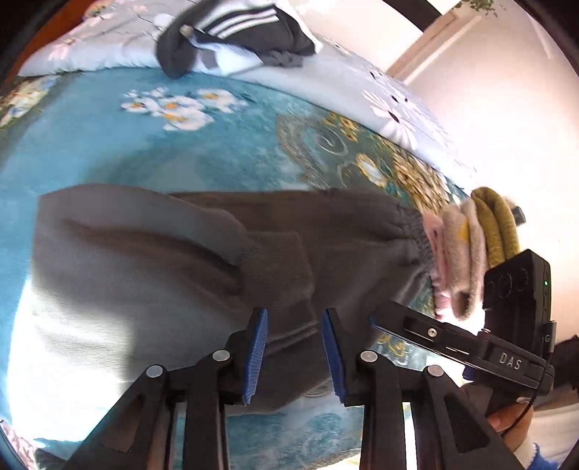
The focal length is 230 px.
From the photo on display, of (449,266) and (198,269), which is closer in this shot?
(198,269)

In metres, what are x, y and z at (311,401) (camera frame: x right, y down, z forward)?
(0.023, 0.172, 0.186)

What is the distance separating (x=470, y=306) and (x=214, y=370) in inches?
14.01

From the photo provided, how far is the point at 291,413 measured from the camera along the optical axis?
0.173m

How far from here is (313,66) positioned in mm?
494

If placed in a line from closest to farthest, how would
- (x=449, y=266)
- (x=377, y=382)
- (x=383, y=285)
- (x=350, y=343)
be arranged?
(x=377, y=382), (x=350, y=343), (x=383, y=285), (x=449, y=266)

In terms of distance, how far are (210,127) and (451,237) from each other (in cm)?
41.5

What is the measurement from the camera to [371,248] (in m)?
0.244

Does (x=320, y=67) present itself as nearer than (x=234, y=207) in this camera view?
No

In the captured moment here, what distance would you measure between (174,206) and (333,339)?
14.1 cm

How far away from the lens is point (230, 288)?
0.166 m

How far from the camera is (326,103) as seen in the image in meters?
0.453

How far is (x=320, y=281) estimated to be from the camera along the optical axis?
8.35 inches

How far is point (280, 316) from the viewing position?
6.64 inches

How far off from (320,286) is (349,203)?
0.109 meters

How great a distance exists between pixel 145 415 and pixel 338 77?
72.6cm

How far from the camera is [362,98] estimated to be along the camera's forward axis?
50.6 cm

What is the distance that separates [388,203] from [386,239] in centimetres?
4.8

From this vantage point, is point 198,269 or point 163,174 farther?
point 163,174

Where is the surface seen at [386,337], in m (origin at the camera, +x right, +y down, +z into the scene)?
(0.130, 0.135, 0.257)

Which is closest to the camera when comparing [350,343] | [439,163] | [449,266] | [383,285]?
[350,343]

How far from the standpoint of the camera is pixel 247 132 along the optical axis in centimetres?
32.1

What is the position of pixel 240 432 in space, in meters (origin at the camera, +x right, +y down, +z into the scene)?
(-0.047, 0.181, 0.145)
